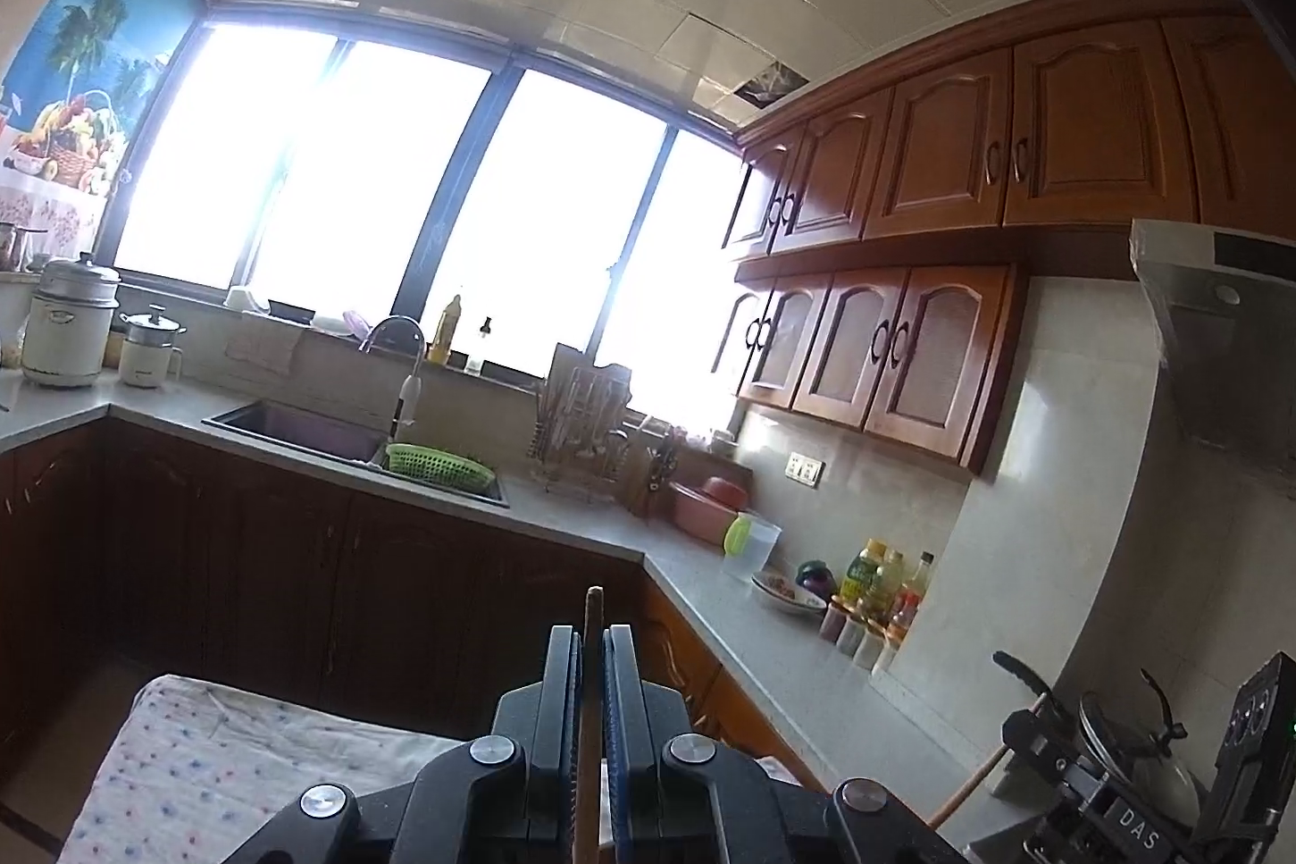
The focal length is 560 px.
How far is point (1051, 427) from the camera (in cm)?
75.9
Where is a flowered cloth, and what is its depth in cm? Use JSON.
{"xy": [203, 759], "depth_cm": 41.2}
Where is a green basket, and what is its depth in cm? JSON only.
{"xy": [430, 465], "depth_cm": 151.0}
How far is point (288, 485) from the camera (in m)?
1.163
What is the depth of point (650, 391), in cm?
201.5
